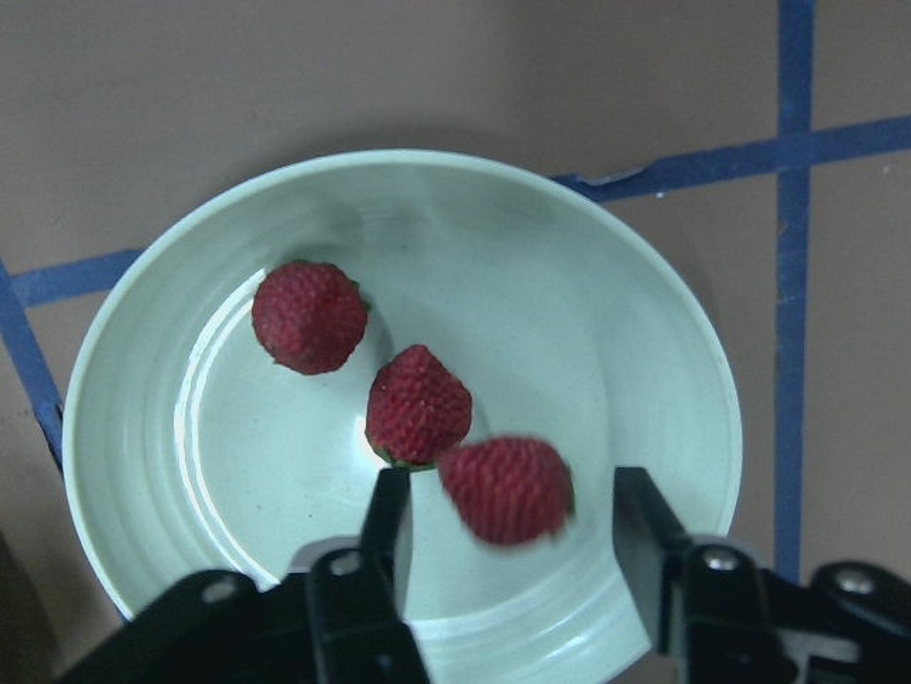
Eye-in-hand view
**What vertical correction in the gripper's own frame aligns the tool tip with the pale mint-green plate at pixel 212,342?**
0.030 m up

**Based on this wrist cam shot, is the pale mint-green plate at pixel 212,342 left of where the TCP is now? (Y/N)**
Y

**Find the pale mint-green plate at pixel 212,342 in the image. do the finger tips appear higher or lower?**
lower

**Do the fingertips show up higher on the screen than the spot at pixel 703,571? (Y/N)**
Y

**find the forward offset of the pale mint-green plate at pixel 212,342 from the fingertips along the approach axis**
0.039 m

